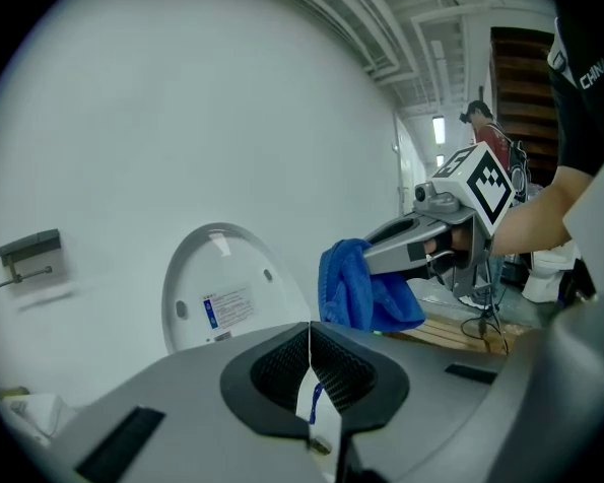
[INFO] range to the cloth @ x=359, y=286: 13.5 centimeters.
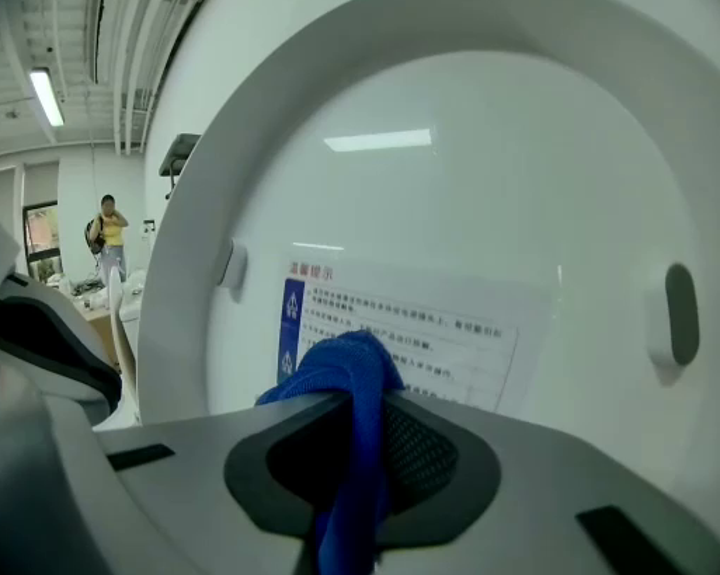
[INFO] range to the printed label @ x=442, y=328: 8.9 centimeters.
